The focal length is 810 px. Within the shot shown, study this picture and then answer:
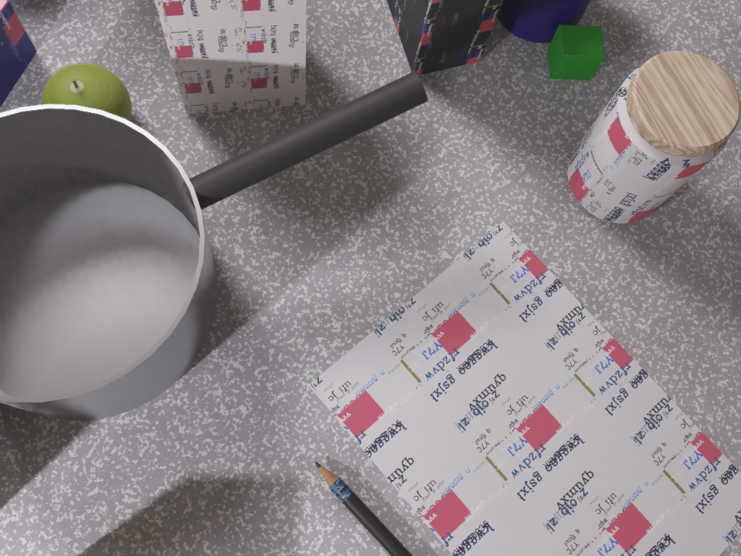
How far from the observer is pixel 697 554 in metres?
0.602

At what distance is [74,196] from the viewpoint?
639 mm

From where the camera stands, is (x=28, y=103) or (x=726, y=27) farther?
(x=726, y=27)

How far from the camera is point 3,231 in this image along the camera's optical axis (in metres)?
0.626

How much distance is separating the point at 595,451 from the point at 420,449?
0.444ft

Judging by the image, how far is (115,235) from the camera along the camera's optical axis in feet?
2.075

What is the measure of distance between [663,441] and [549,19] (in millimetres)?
360

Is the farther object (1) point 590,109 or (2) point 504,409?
(1) point 590,109

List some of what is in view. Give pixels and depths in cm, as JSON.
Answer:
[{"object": "block", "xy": [575, 52], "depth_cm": 67.5}]

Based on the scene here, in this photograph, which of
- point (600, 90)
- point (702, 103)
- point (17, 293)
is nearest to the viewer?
point (702, 103)

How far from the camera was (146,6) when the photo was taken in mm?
698

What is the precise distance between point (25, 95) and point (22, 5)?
0.286ft

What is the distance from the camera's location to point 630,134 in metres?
0.564

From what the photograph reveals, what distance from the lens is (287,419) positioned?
0.606 meters

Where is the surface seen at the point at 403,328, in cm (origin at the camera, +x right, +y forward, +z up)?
(2.6, 63.4, -4.0)

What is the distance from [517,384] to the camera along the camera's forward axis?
62.8 cm

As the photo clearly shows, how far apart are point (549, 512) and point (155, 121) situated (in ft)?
1.446

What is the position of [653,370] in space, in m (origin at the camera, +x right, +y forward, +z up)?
(0.225, 0.641, -0.073)
